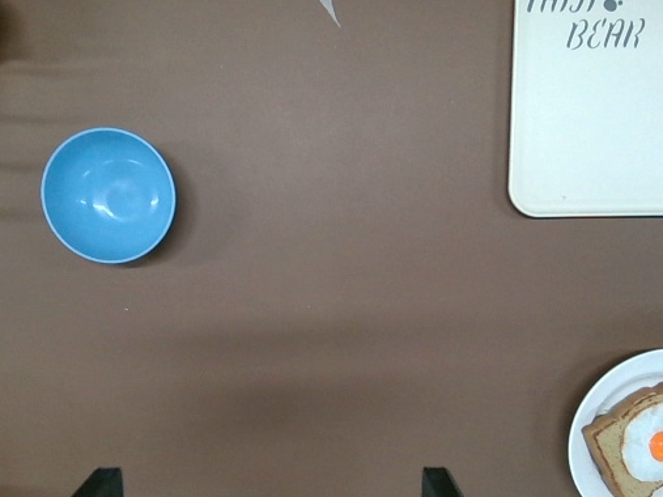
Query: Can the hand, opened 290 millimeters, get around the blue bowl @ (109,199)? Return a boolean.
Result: True
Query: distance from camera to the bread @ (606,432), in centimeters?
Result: 55.4 centimeters.
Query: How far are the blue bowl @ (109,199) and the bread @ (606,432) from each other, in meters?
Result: 0.598 meters.
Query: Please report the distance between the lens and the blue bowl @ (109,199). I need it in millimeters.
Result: 541 millimeters.
